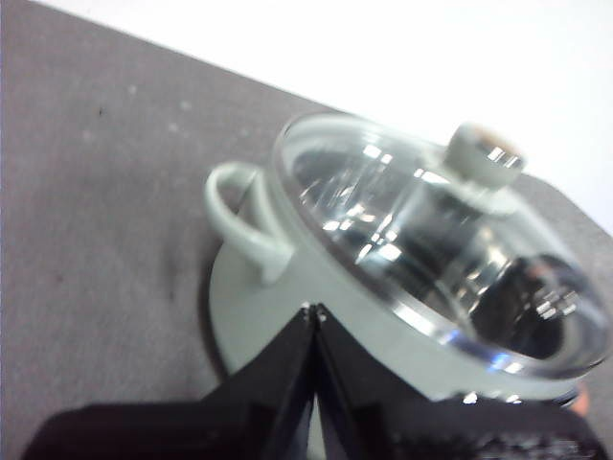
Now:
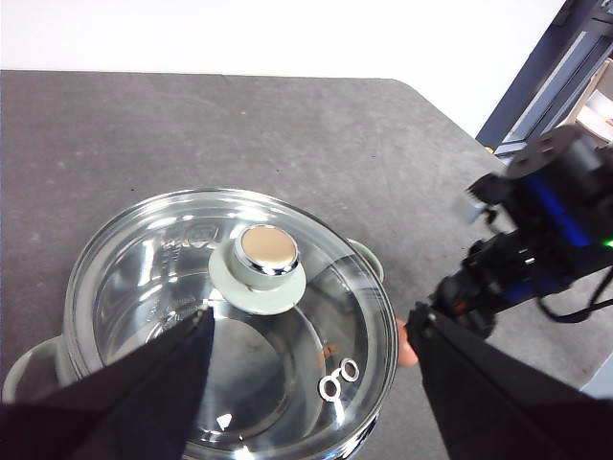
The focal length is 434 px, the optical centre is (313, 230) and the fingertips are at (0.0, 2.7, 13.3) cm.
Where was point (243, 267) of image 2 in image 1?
[469, 146]
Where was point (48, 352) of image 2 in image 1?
[246, 179]
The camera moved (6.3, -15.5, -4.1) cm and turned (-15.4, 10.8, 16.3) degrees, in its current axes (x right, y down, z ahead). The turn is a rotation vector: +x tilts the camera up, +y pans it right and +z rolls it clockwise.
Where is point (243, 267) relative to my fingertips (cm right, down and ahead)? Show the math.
In image 1: (469, 146)
Lens distortion: small
Without the rotation = (469, 146) rotated by (15.4, -10.8, -16.3) degrees = (345, -10)
Parallax in y = -10 - 267 = -277 px
Pixels from centre = -10 - 230 = -240 px
Depth = (focal length × move down - pixels from centre × move ahead) / parallax = (434 × (-15.5) - (-240) × (-4.1)) / (-277) = (-6727 - 984) / (-277) = -7711 / (-277) = 27.8 cm
Right of the camera = (x - centre x) × depth / focal length = (243 - 313) × 27.8 / 434 = -4.5 cm
Down from the camera = (y - centre y) × depth / focal length = (267 - 230) × 27.8 / 434 = 2.4 cm
From the fingertips = (right, down, depth) - fingertips = (-4.5, 2.4, 27.8) - (0.0, 2.7, 13.3) = (-4.5, -0.3, 14.5) cm
Would the fingertips close on that exact spot? no
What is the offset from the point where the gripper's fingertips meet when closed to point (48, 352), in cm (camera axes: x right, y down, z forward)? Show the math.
In image 1: (246, 179)
Lens distortion: small
Without the rotation = (246, 179) rotated by (15.4, -10.8, -16.3) degrees = (120, 86)
Parallax in y = 86 - 352 = -266 px
Pixels from centre = 86 - 230 = -144 px
Depth = (focal length × move down - pixels from centre × move ahead) / parallax = (434 × (-15.5) - (-144) × (-4.1)) / (-266) = (-6727 - 590.4) / (-266) = -7317.4 / (-266) = 27.5 cm
Right of the camera = (x - centre x) × depth / focal length = (48 - 313) × 27.5 / 434 = -16.8 cm
Down from the camera = (y - centre y) × depth / focal length = (352 - 230) × 27.5 / 434 = 7.7 cm
From the fingertips = (right, down, depth) - fingertips = (-16.8, 7.7, 27.5) - (0.0, 2.7, 13.3) = (-16.8, 5.0, 14.2) cm
Would the fingertips close on that exact spot? no
